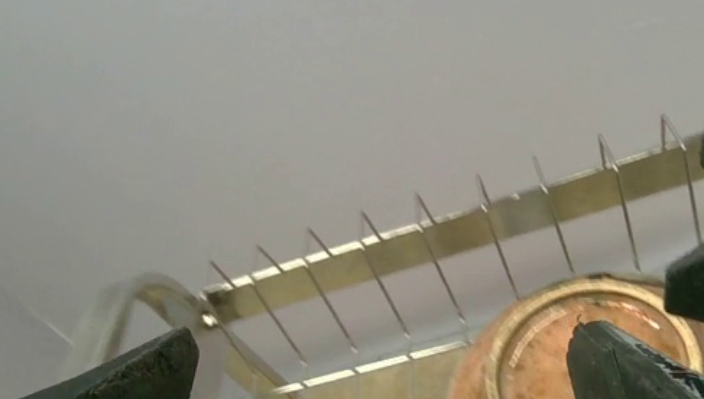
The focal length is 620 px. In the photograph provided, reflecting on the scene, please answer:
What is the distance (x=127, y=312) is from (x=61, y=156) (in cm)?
33.5

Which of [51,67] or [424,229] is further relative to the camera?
[51,67]

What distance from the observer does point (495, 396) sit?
188 mm

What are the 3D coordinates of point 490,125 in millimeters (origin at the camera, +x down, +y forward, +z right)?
(-68, 561, 128)

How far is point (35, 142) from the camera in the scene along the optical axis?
1.869ft

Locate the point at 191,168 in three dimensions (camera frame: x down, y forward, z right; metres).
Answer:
(-0.028, 0.589, -0.144)

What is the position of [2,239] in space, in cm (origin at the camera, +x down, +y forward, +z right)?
(3.9, 63.6, -33.4)

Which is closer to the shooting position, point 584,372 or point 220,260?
point 584,372

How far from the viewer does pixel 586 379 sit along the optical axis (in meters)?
0.13

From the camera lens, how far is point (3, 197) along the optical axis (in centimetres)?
60.5

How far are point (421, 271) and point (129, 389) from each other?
565 millimetres

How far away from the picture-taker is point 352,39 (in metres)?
0.52

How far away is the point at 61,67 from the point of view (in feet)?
1.74

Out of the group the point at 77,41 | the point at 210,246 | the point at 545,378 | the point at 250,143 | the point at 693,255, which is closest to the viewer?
the point at 693,255

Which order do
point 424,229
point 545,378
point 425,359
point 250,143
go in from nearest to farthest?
point 545,378
point 424,229
point 250,143
point 425,359

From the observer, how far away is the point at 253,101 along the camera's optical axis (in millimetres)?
550

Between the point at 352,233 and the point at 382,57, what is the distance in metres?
0.19

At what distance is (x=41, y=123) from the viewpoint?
559 millimetres

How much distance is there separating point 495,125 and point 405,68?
100 mm

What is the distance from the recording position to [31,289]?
0.68 m

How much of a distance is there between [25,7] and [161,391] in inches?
17.99

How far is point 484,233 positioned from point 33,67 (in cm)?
40.4

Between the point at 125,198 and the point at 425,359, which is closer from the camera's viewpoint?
the point at 125,198
